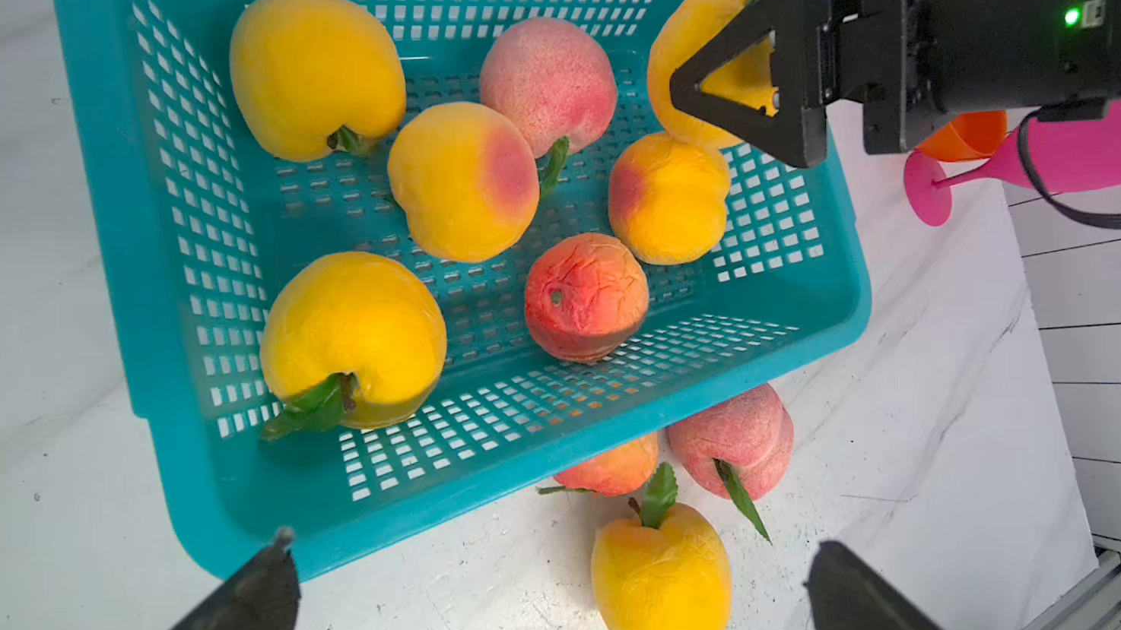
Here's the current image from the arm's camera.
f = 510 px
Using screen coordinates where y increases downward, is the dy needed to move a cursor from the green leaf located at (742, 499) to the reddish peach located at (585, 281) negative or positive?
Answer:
negative
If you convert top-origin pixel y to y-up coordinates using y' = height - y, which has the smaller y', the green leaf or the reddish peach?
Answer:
the green leaf
